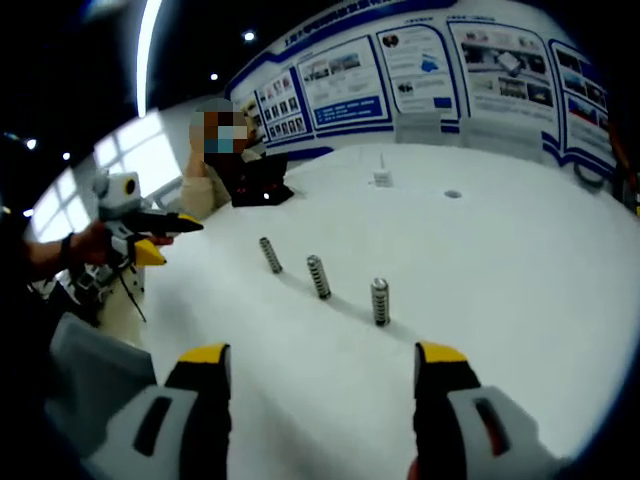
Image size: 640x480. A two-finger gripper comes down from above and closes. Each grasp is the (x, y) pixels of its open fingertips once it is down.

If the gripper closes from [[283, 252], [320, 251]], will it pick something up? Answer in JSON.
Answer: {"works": false, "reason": "misses"}

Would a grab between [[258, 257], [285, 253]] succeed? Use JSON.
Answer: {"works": true}

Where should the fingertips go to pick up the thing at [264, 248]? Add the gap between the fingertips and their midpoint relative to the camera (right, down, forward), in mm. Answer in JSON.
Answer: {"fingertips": [[258, 260], [282, 253]], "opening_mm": 38, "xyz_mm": [-75, 14, 293]}

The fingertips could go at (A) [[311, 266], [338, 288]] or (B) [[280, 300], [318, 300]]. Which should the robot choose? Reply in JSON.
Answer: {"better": "A", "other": "misses"}

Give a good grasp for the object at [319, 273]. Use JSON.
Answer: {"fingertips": [[304, 281], [336, 276]]}

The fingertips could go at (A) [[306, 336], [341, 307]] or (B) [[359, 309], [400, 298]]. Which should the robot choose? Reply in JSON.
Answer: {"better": "B", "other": "misses"}

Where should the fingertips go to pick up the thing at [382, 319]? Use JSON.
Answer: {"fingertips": [[368, 315], [392, 296]]}

